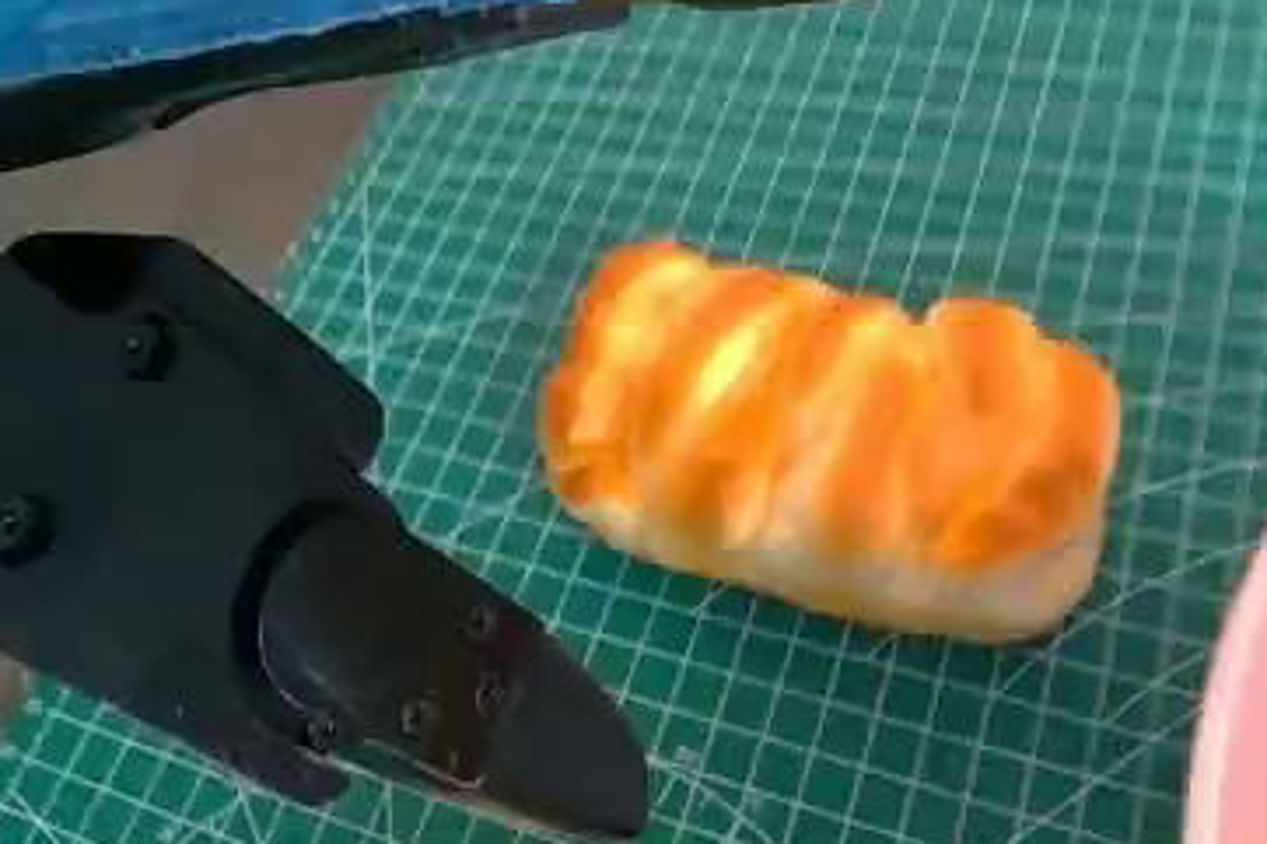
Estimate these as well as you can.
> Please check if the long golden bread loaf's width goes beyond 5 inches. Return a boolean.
false
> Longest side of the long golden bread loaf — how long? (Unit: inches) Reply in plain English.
Looks like 4.2 inches.
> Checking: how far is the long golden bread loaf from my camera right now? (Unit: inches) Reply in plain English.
Roughly 9.6 inches.
